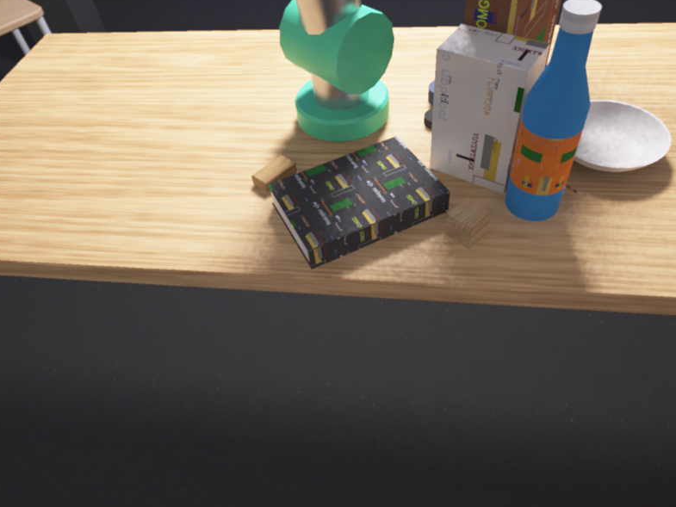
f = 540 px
Nearer to camera: the book @ (357, 200), or the bottle @ (554, 118)? Tell me briefly.
Going with the bottle.
Find the real distance, not the image one, between the block @ (274, 172) and the book @ (357, 200). Answer in a sentence.
They're about 0.131 m apart.
How much larger is the depth of the point at (487, 503) than that of the point at (579, 213)? Tell me briefly.
Roughly 0.563 m farther from the camera.
I wonder if the block @ (274, 172) is further away from the camera than the box @ (481, 102). Answer yes or no.
Yes
So how far away from us is the point at (158, 231) in this picture? Tell me briefly.
0.651 m from the camera.
Please tell me whether the point at (470, 173) or the point at (557, 367) is farther from the camera. Answer in a sentence.
My answer is the point at (557, 367).
